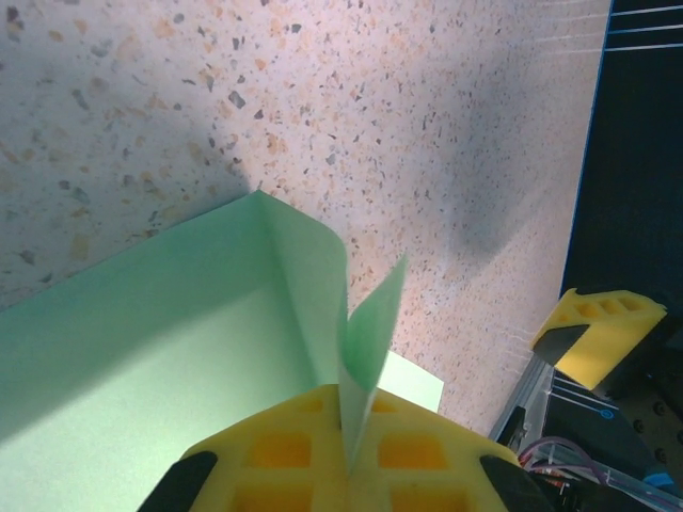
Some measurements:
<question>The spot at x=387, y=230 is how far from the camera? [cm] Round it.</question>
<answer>17 centimeters</answer>
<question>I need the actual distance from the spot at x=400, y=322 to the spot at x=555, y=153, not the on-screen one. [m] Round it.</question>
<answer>0.27 meters</answer>
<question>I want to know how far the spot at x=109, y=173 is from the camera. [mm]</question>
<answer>82 millimeters</answer>
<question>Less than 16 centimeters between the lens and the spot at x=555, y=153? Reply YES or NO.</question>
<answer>NO</answer>
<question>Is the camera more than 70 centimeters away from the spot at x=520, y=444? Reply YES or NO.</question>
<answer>NO</answer>
